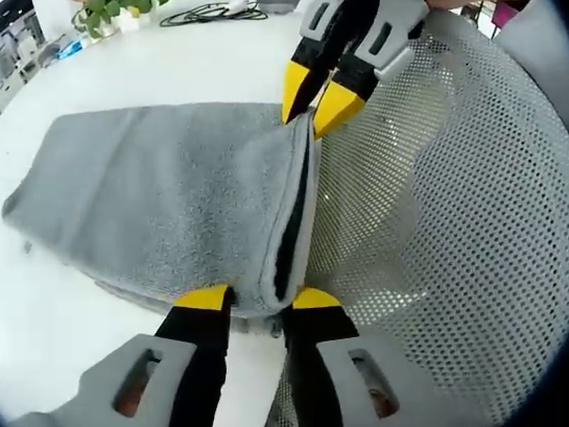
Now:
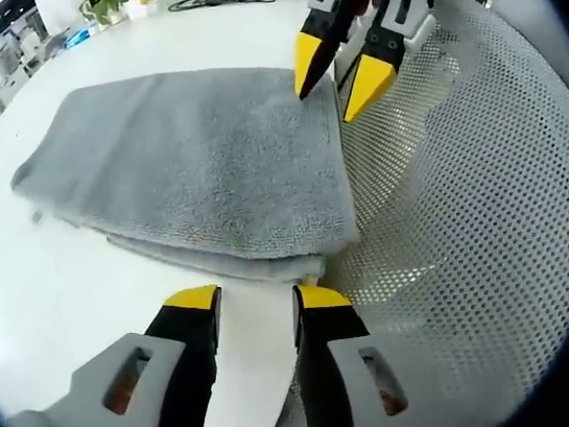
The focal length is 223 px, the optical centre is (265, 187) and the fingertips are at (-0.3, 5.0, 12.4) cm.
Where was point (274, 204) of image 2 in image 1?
[247, 265]
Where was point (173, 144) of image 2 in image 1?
[154, 192]
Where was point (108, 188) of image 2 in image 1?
[92, 232]
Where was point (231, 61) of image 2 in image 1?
[216, 90]
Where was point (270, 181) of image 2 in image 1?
[246, 239]
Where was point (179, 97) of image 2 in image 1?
[159, 136]
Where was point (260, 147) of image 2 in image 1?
[238, 200]
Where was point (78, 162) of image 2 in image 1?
[64, 199]
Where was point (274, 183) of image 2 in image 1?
[249, 241]
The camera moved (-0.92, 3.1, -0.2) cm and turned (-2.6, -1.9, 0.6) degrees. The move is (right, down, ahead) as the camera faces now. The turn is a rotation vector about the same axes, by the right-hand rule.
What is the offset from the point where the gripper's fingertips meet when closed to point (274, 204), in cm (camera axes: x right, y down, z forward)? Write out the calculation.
Same point in image 1: (247, 265)
Lens distortion: too large to triangulate
Estimated depth ~ 13.0 cm
Right of the camera = (x - centre x) * depth / focal length = (274 - 265) * 13.0 / 223 = 0.5 cm
Down from the camera = (y - centre y) * depth / focal length = (204 - 187) * 13.0 / 223 = 1.0 cm
Offset = (right, down, depth) - fingertips = (0.5, 1.0, 13.0) - (-0.3, 5.0, 12.4) = (0.8, -4.0, 0.6) cm
Between the fingers? no
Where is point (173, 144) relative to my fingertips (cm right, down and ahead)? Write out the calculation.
Same point in image 1: (154, 192)
Lens distortion: too large to triangulate
Estimated depth ~ 15.8 cm
Right of the camera ~ -7.0 cm
Down from the camera ~ -3.3 cm
Offset = (right, down, depth) - fingertips = (-7.0, -3.3, 15.8) - (-0.3, 5.0, 12.4) = (-6.7, -8.3, 3.4) cm
Between the fingers? no
